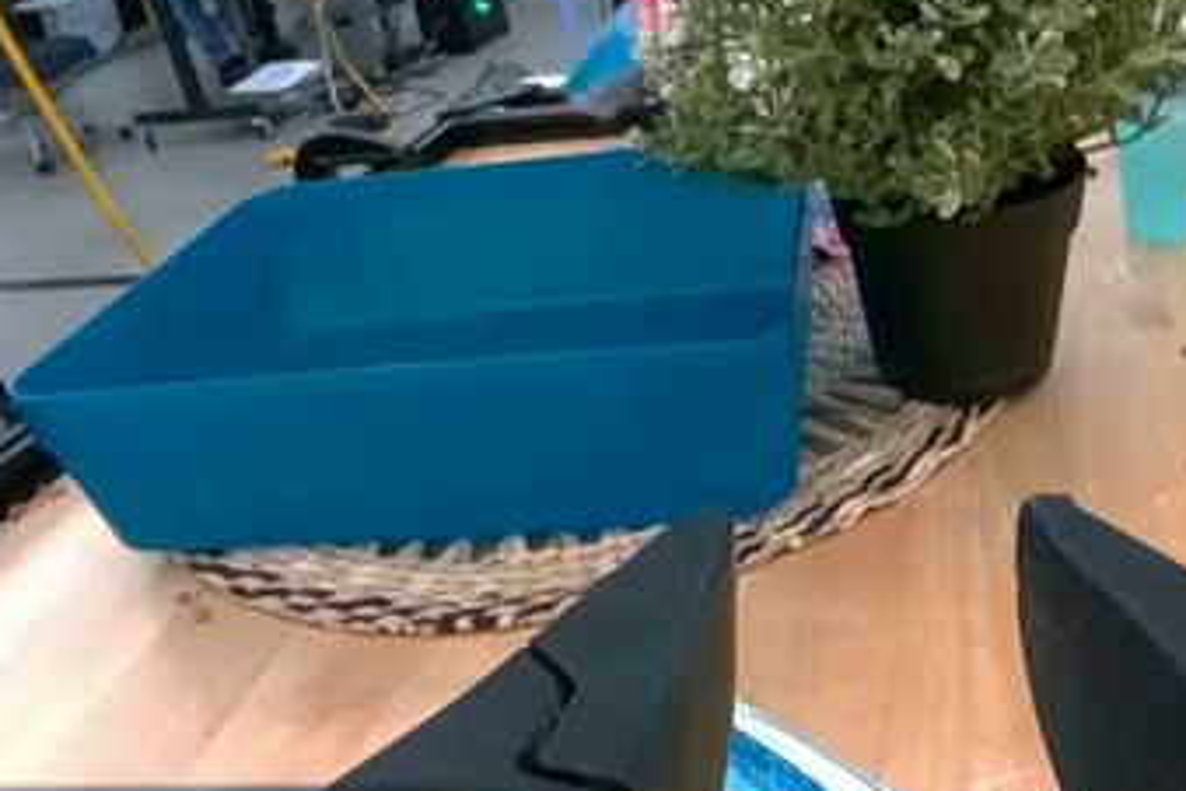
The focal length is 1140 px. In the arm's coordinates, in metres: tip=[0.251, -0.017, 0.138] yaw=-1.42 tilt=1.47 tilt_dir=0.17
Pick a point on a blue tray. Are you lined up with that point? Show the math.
Blue tray: pixel (449, 306)
Where the gripper would land if it went straight down: below the image
Gap right in the image ~ -0.174 m
Gap up in the image ~ 0.382 m
Image right, in the arm's axes = (cos(yaw), sin(yaw)) = (cos(-1.42), sin(-1.42)) = (0.150, -0.989)
Image up, in the arm's axes = (-sin(yaw), cos(yaw)) = (0.989, 0.150)
Move = gap right * image right + gap up * image up = -0.174 * (0.150, -0.989) + 0.382 * (0.989, 0.150) = (0.352, 0.229) m
New position = tip + move = (0.251, -0.017) + (0.352, 0.229) = (0.603, 0.212) m
Length of the move = sqrt(0.352**2 + 0.229**2) = 0.420 m
Lined up (within 0.02 m)? 0.420 >= 0.02, so no
